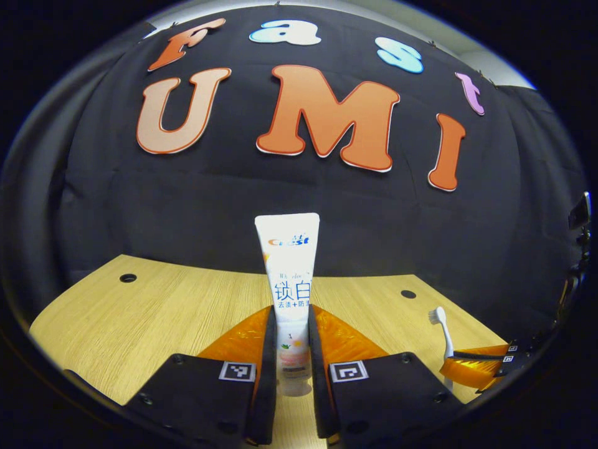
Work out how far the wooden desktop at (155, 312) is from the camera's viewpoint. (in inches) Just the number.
12.8

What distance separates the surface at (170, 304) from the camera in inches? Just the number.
14.7

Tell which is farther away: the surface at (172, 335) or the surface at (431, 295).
surface at (431, 295)

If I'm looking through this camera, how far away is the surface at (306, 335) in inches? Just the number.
4.8

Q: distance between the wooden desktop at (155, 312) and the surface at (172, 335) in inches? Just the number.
3.7

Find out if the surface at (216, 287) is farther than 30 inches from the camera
no

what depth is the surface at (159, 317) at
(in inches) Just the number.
12.2

